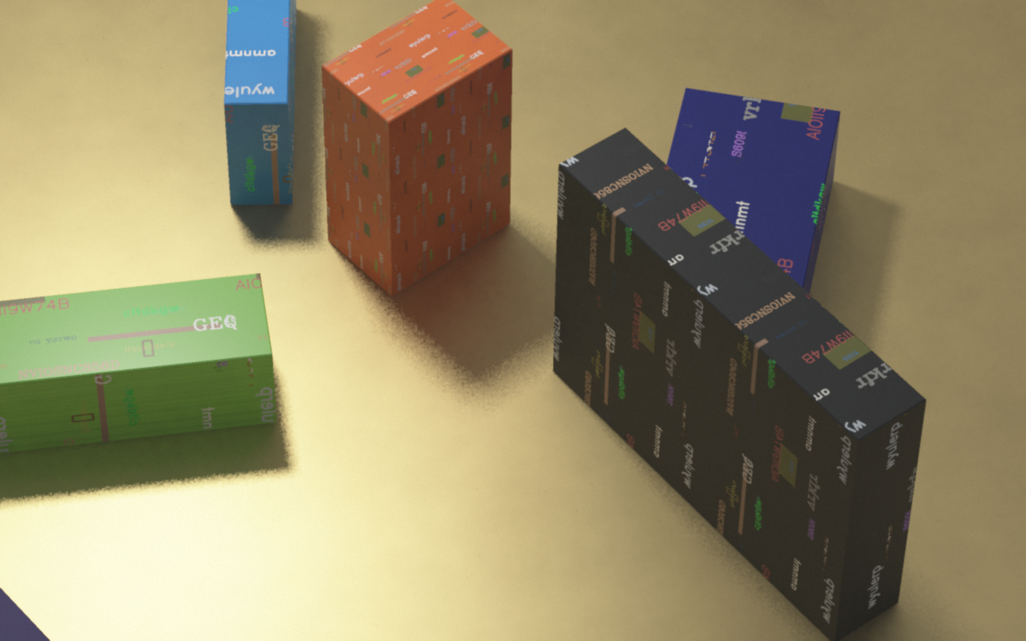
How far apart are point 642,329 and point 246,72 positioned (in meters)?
0.338

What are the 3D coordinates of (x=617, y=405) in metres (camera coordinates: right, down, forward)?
(0.064, 0.051, 2.343)

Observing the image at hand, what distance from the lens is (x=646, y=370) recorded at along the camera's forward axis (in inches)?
90.12

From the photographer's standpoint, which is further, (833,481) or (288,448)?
(288,448)

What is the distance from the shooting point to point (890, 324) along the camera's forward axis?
7.955 feet

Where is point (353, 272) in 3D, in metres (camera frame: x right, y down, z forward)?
(-0.101, -0.031, 2.450)

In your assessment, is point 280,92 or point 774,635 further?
point 280,92

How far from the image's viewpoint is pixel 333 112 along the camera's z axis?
2370mm

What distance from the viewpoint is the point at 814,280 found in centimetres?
244.9

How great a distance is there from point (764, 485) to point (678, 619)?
9.9 centimetres

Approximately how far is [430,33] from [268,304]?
205 mm

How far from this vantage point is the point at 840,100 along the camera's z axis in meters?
2.557

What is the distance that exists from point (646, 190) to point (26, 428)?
40.8 cm

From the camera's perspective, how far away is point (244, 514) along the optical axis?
2.317 metres

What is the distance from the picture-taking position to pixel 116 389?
2319mm

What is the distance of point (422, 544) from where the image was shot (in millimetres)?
2303

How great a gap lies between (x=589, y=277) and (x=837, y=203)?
26.4 cm

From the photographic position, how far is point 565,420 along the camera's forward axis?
236.9 centimetres

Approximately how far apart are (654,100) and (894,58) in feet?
0.548

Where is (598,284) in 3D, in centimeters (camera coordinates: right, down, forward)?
(5.1, -2.2, 228.8)
